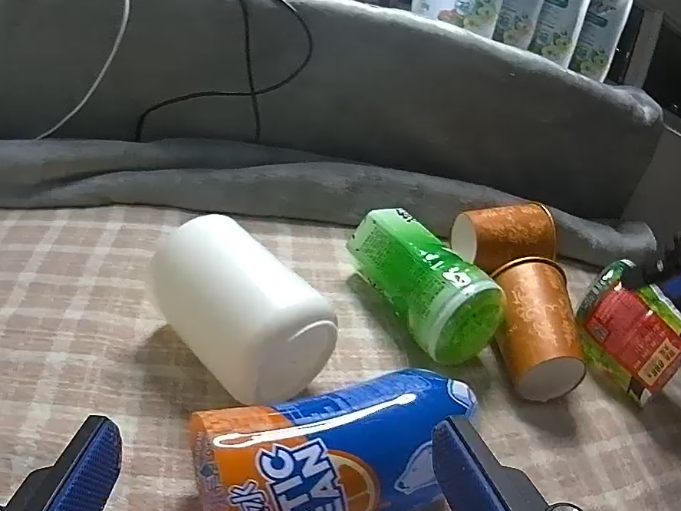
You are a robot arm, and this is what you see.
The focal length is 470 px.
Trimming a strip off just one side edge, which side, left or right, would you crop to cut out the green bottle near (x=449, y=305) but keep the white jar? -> right
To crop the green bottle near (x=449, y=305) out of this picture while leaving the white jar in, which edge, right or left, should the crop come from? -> right
